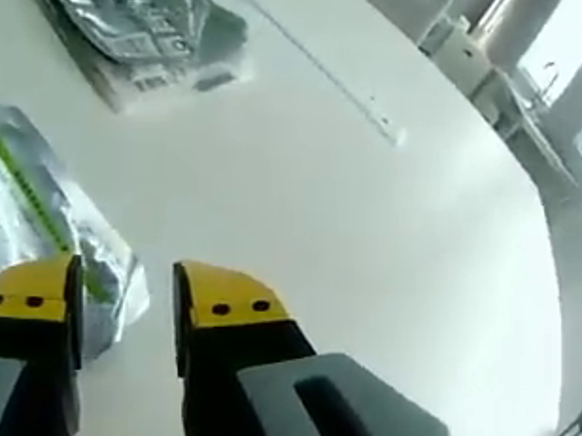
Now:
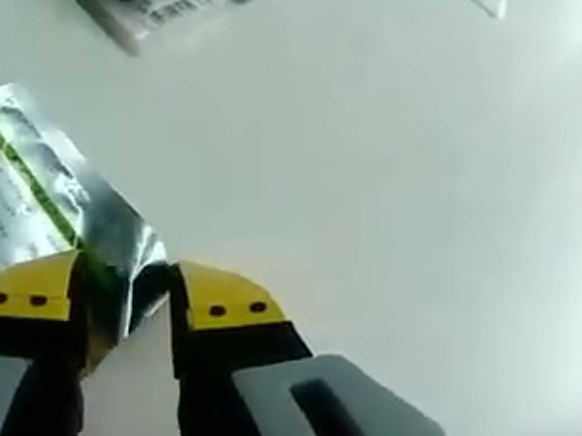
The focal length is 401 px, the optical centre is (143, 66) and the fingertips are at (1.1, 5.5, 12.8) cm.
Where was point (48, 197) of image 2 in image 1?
[44, 211]
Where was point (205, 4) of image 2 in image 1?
[173, 84]
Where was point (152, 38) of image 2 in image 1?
[132, 103]
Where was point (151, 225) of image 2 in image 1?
[132, 250]
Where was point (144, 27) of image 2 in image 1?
[128, 91]
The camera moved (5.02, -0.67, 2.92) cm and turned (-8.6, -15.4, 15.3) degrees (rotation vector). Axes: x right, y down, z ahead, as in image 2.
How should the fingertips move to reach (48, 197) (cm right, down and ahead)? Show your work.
Same point in image 1: (44, 211)
Lens distortion: significant, but it mostly cancels in the depth
Corrected for the turn = (44, 211) rotated by (8.6, 15.4, -15.3) degrees = (186, 150)
Parallax in x = 186 - 48 = 138 px
Pixels from centre = 186 - 143 = 43 px
Depth = (focal length × move right - pixels from centre × move ahead) / parallax = (401 × 5.02 - 43 × 2.92) / 138 = (2013.02 - 125.56) / 138 = 1887.46 / 138 = 13.7 cm
Right of the camera ≈ -3.4 cm
Down from the camera ≈ 4.7 cm
Offset = (right, down, depth) - fingertips = (-3.4, 4.7, 13.7) - (1.1, 5.5, 12.8) = (-4.5, -0.8, 0.9) cm
Between the fingers? maybe
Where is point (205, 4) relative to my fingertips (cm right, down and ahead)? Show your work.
Same point in image 1: (173, 84)
Lens distortion: small
Corrected for the turn = (173, 84) rotated by (8.6, 15.4, -15.3) degrees = (282, -1)
Parallax in x = 282 - 205 = 77 px
Pixels from centre = 282 - 143 = 139 px
Depth = (focal length × move right - pixels from centre × move ahead) / parallax = (401 × 5.02 - 139 × 2.92) / 77 = (2013.02 - 405.88) / 77 = 1607.14 / 77 = 20.9 cm
Right of the camera = (x - centre x) × depth / focal length = (205 - 143) × 20.9 / 401 = 3.2 cm
Down from the camera = (y - centre y) × depth / focal length = (4 - 66) × 20.9 / 401 = -3.2 cm
Offset = (right, down, depth) - fingertips = (3.2, -3.2, 20.9) - (1.1, 5.5, 12.8) = (2.1, -8.7, 8.1) cm
Between the fingers? no
